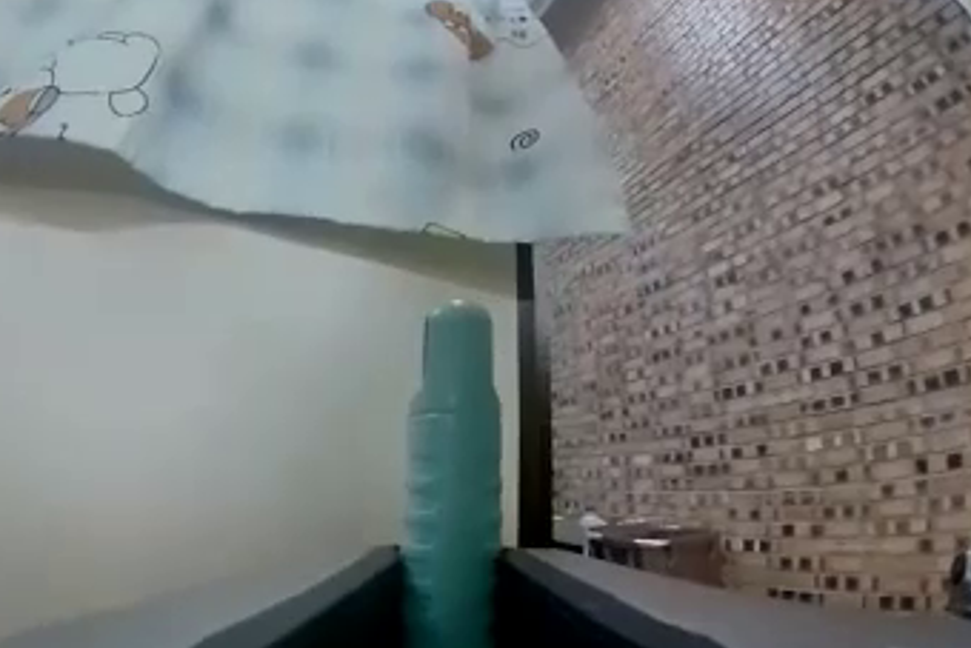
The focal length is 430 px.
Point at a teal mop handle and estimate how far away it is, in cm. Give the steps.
Location: (449, 489)
Edges: (406, 516), (501, 516)
Size in the image = 501 - 406 = 95 px
Physical size ~ 2.2 cm
Distance = focal length * physical size / size in the image = 430 * 2.2 / 95 = 10.0 cm
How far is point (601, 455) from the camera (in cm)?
223.9
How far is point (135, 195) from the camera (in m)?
0.192
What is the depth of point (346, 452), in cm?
20.4
